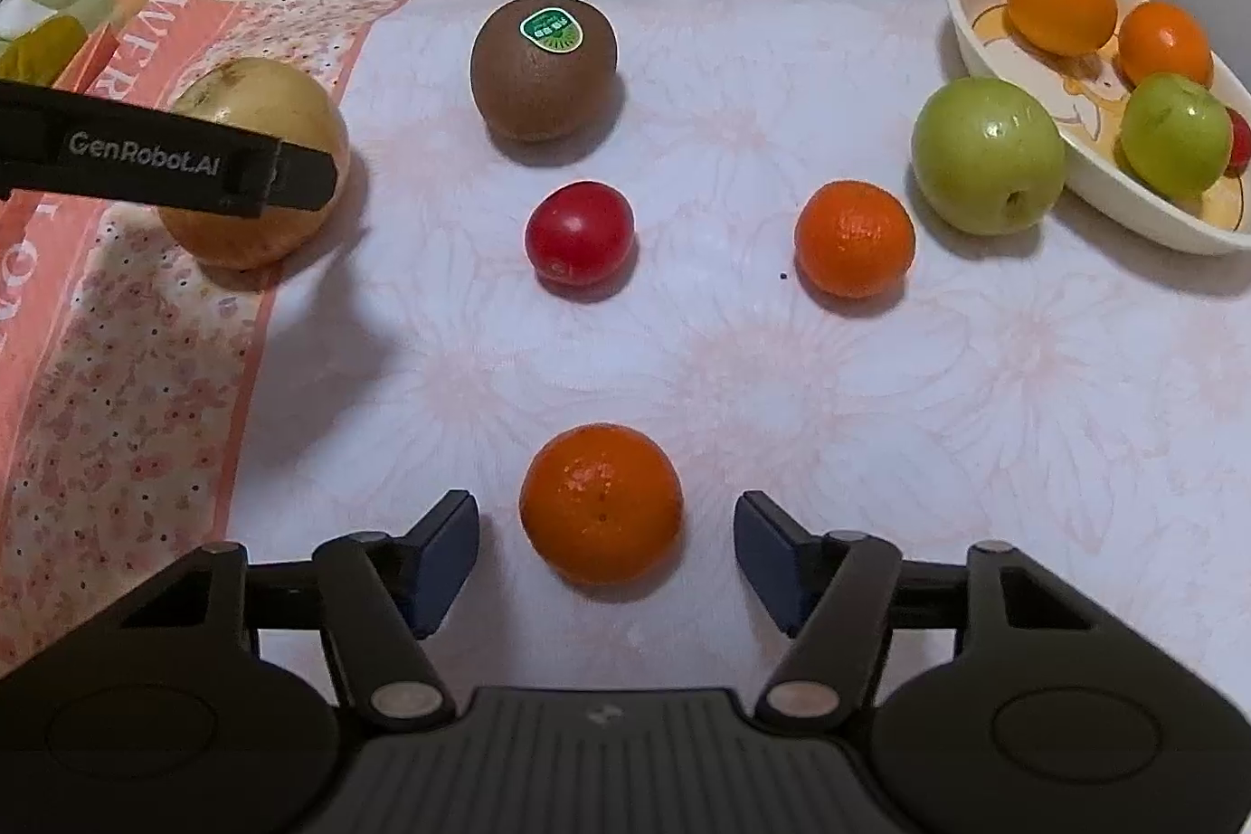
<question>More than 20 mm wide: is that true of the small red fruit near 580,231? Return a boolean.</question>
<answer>True</answer>
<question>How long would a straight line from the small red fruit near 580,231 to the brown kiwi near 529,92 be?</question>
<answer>Approximately 58 mm.</answer>
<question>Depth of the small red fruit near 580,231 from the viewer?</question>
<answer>About 188 mm.</answer>
